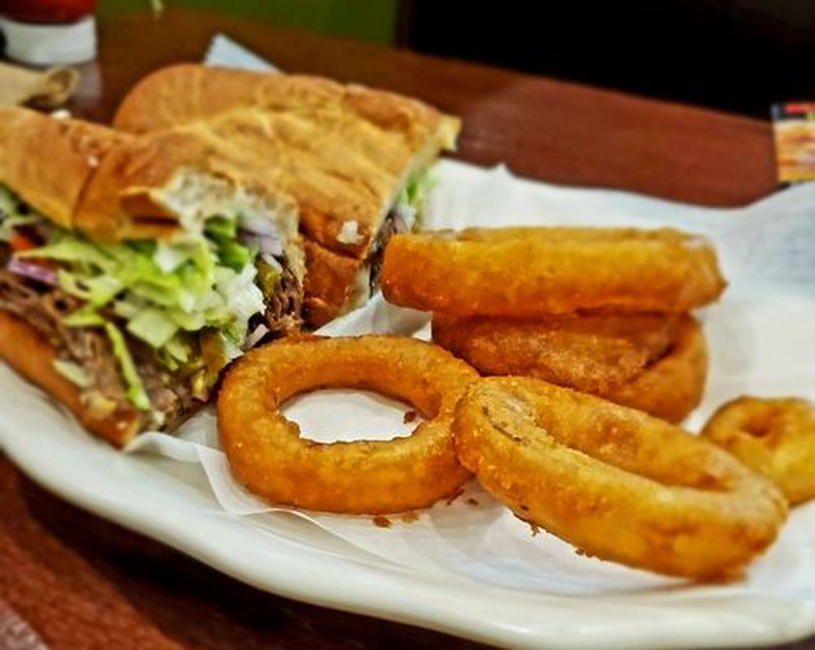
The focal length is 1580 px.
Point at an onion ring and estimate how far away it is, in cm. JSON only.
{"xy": [549, 270], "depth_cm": 40.9}
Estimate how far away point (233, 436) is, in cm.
37.5
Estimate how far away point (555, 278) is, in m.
0.41
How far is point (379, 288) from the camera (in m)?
0.43
